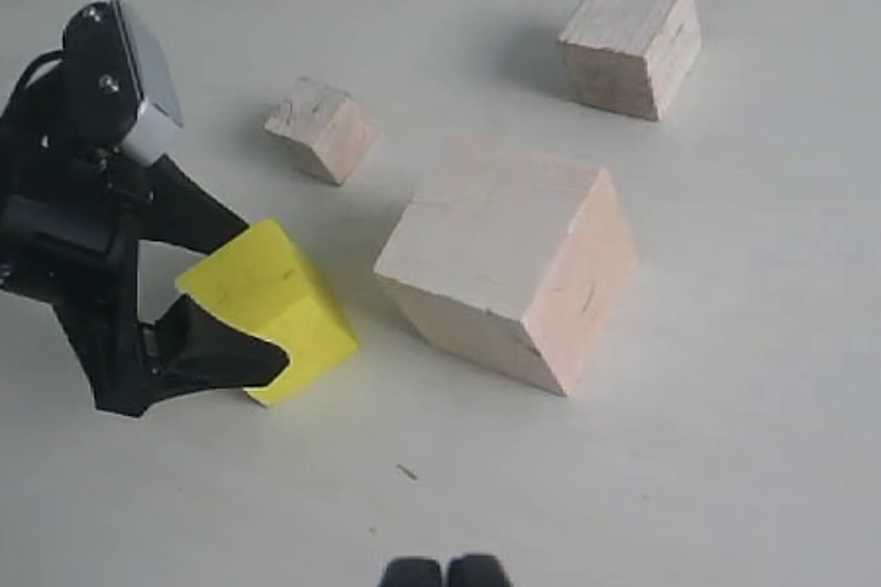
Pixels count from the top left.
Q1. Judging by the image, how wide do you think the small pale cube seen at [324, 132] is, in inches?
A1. 2.1 in

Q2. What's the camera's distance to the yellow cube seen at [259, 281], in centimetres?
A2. 47.8 cm

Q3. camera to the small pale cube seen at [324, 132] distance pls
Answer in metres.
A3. 0.542 m

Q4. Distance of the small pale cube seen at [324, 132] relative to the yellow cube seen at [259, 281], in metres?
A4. 0.113 m

